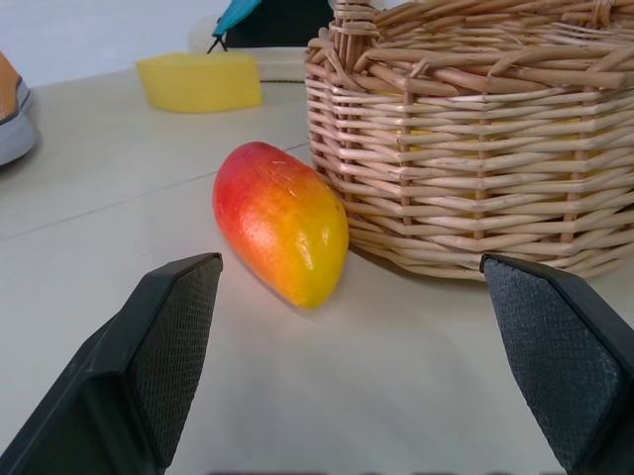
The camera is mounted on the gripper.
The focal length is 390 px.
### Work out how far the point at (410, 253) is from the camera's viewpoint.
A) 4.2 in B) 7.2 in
B)

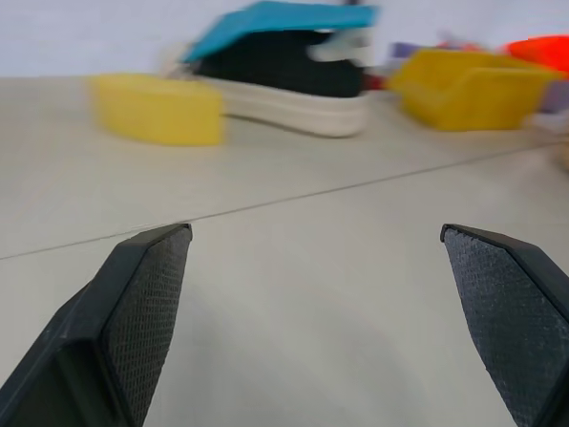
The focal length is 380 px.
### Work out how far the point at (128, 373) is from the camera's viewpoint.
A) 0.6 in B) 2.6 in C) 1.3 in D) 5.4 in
B)

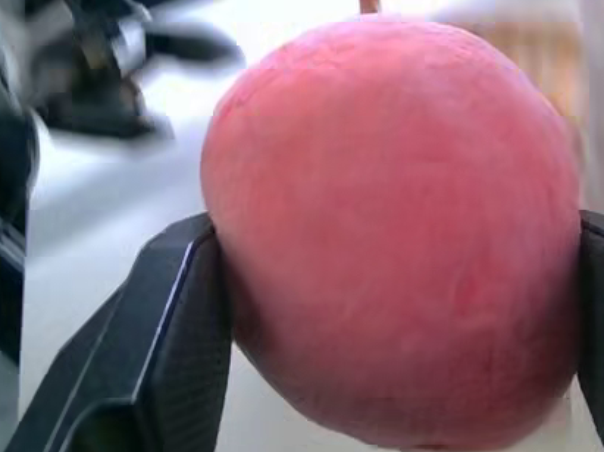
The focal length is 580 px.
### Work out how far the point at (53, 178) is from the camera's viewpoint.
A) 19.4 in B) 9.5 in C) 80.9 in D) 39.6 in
A)

